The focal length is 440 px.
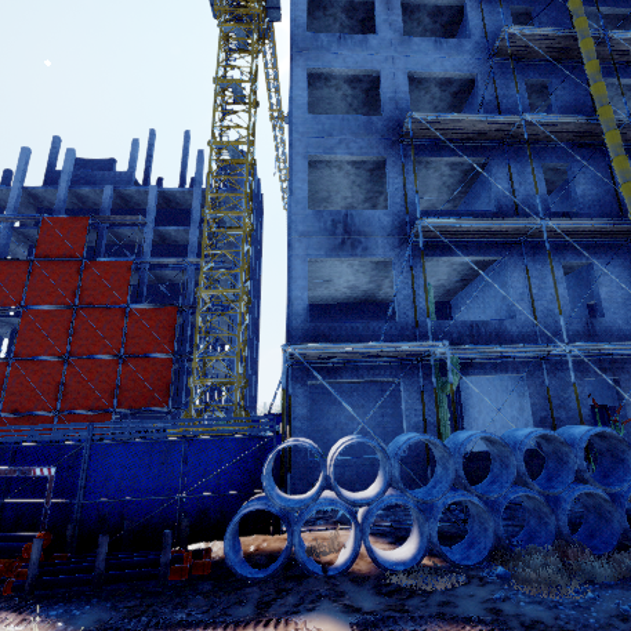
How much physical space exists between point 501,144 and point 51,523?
56.6 ft

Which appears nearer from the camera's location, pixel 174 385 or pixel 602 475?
pixel 602 475

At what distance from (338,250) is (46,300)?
3141 cm

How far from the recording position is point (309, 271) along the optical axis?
694 inches

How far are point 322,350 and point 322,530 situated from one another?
12.5 feet

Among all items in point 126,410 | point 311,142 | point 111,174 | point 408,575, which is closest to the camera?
point 408,575

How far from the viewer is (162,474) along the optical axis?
10250 millimetres

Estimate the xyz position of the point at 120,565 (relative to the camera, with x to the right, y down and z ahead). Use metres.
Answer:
(-3.29, 4.22, 8.50)

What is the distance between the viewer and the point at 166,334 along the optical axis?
36589 millimetres

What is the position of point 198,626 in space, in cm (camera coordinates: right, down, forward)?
(-163, 439, 709)

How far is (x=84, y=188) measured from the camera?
4181cm

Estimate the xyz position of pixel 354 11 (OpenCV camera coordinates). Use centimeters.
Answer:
(178, -1394, 1869)

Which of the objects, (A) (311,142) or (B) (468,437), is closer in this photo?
(B) (468,437)

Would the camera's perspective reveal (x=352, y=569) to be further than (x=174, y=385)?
No

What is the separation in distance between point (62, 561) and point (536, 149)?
59.5 feet

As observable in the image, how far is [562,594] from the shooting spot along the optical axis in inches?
266

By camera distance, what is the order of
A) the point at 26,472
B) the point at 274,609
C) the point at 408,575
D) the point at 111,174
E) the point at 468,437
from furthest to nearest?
1. the point at 111,174
2. the point at 26,472
3. the point at 468,437
4. the point at 408,575
5. the point at 274,609

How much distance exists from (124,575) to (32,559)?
1.50 metres

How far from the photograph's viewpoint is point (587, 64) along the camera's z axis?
13.9m

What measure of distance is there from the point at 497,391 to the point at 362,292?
730 cm

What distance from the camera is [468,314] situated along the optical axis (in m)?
19.9

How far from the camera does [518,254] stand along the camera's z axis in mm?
14800

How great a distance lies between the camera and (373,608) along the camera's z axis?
7.19 meters
